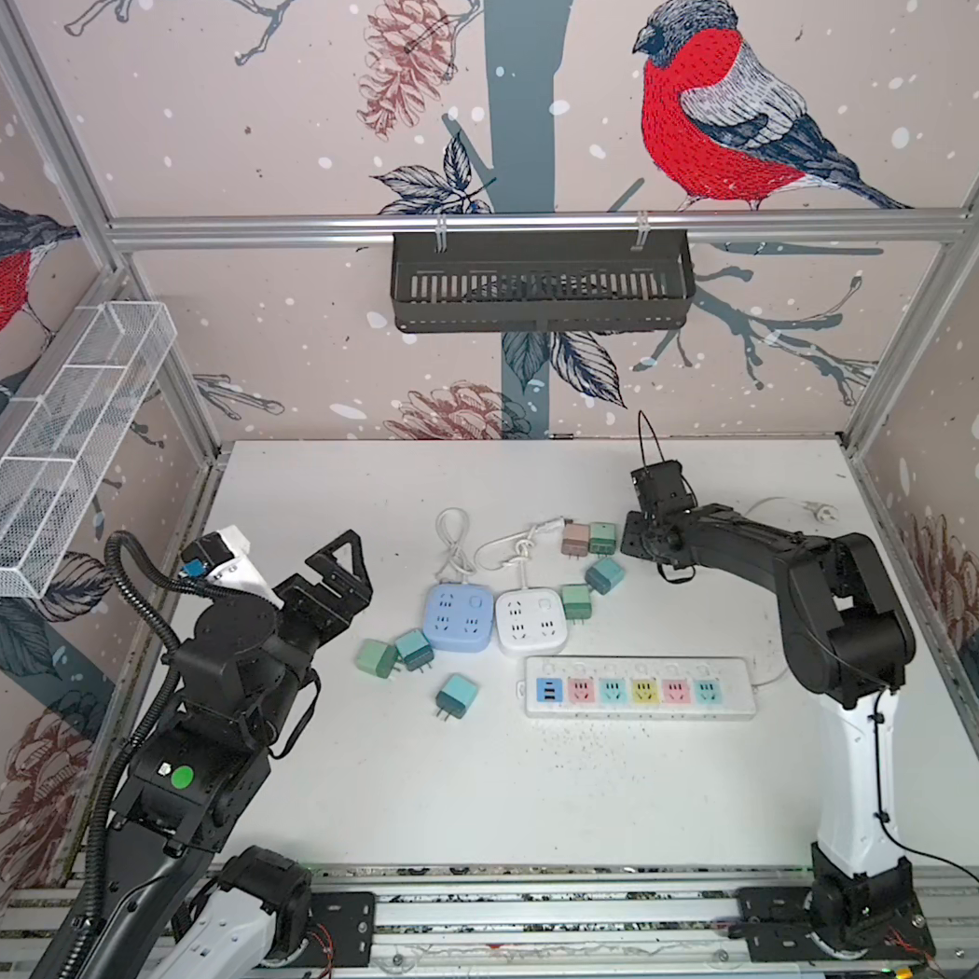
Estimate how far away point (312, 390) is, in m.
1.188
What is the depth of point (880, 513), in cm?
118.9
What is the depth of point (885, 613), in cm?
59.9
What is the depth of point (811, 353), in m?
1.141
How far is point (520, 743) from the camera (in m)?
0.893
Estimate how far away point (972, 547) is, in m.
0.969
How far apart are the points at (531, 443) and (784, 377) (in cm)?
45.7
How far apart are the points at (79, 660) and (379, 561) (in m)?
0.427
